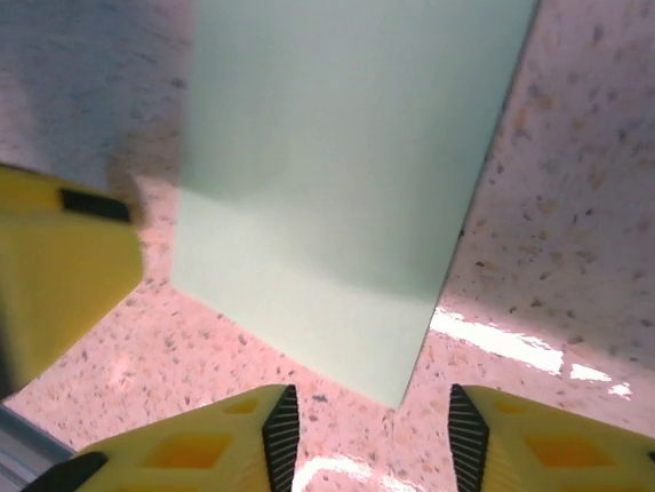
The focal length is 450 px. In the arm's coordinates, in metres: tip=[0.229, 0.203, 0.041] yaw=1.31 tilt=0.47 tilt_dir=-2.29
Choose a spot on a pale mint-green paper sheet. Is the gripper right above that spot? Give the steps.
Pale mint-green paper sheet: at (351, 80)
Where the gripper would land: (427, 332)
Error right in the image ≈ -0.022 m
Error up in the image ≈ 0.068 m
Image right, in the arm's axes = (cos(yaw), sin(yaw)) = (cos(1.31), sin(1.31)) = (0.258, 0.966)
Image up, in the arm's axes = (-sin(yaw), cos(yaw)) = (-0.966, 0.258)
Move = error right × image right + error up × image up = -0.022 × (0.258, 0.966) + 0.068 × (-0.966, 0.258) = (-0.071, -0.004) m
Goal = tip + move = (0.229, 0.203) + (-0.071, -0.004) = (0.158, 0.199) m
Length of the move = √((-0.071)² + (-0.004)²) = 0.071 m
Lined up (within 0.02 m)? 0.071 ≥ 0.02, so no
